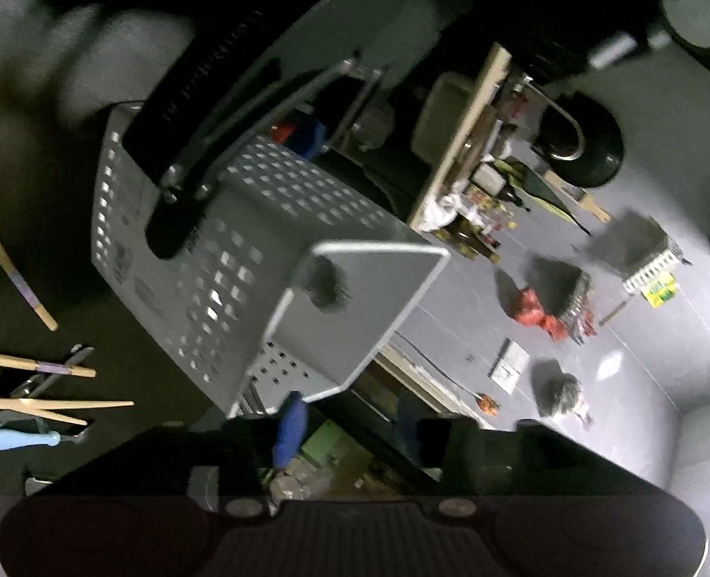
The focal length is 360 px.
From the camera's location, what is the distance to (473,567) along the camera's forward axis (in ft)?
0.123

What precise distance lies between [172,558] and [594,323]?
151.8 centimetres

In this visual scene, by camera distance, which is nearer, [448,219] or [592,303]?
[448,219]

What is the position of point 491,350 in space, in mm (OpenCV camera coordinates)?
(427, 188, 1064)

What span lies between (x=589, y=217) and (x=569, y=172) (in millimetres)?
214

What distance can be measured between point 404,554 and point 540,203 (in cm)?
134.5

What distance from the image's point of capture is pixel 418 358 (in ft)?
3.262

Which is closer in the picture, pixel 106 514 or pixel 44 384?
pixel 106 514

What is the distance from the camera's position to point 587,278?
1201 millimetres

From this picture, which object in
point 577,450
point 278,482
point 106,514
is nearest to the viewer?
point 106,514

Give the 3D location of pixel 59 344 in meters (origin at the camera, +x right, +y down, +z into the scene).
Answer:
(-0.174, 0.028, 0.159)

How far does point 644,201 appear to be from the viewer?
0.910 m

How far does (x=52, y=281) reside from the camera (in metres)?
0.138

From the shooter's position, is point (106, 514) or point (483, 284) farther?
point (483, 284)

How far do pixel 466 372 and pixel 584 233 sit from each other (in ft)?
2.309

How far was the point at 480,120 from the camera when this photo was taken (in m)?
0.743

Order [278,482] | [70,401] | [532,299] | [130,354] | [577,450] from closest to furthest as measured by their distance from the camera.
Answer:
1. [577,450]
2. [70,401]
3. [130,354]
4. [532,299]
5. [278,482]

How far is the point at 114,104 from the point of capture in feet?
0.380

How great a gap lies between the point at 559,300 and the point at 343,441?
1418 millimetres

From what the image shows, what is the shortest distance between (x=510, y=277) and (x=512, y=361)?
1.076 feet

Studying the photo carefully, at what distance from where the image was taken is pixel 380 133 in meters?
1.107

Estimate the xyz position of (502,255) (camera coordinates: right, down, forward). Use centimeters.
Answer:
(54.7, -13.0, 127.7)

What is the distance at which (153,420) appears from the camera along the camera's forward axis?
343mm
